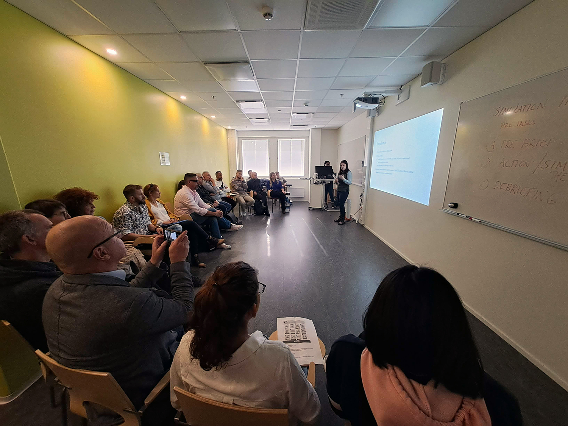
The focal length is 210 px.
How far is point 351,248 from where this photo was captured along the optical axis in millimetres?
3844

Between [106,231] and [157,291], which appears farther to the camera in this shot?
[157,291]

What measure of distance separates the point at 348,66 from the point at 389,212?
254 cm

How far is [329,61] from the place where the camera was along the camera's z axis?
2730 millimetres

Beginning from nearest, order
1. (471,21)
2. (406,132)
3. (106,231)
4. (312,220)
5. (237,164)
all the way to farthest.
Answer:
(106,231), (471,21), (406,132), (312,220), (237,164)

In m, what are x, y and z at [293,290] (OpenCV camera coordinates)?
(0.11, 0.95, 2.57)

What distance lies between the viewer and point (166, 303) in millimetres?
978

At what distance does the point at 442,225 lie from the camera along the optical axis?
8.58 ft

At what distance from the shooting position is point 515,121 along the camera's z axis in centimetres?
175

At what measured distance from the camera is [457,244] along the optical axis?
2.38 m

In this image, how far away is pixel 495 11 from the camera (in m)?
1.76

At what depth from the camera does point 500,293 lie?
1.88 metres

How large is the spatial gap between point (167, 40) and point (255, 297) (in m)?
2.81

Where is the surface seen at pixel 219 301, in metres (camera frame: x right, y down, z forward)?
(-0.23, 0.31, 0.73)

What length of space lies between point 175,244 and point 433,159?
3123 mm

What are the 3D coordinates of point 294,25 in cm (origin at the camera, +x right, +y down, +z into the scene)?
(10, -179, 202)

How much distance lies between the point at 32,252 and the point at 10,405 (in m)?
1.08

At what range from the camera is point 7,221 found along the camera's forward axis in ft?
4.03

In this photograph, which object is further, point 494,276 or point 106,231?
point 494,276

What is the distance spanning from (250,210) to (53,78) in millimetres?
5065

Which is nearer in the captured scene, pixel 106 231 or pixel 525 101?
pixel 106 231

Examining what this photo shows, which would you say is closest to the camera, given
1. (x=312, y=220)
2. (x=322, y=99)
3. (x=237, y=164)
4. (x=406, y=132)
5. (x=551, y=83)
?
(x=551, y=83)

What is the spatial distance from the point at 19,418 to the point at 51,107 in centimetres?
247
